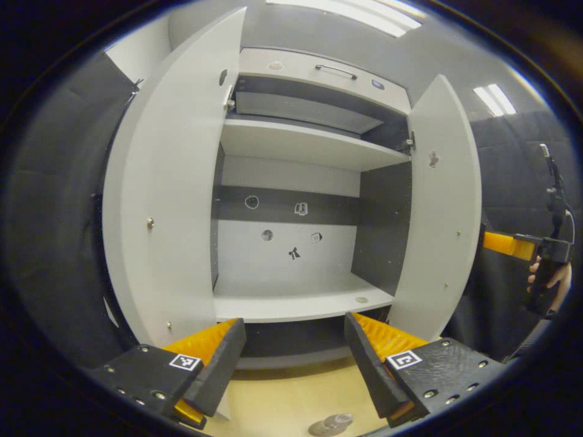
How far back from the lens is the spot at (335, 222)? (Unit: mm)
The depth is 710 mm.
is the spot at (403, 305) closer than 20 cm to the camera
No.
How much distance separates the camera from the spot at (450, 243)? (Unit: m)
About 0.313 m from the camera.
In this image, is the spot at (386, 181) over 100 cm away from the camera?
No.
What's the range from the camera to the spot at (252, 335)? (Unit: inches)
The depth is 20.7 in.
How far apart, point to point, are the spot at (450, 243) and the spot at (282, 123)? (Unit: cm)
Around 66.4 cm.
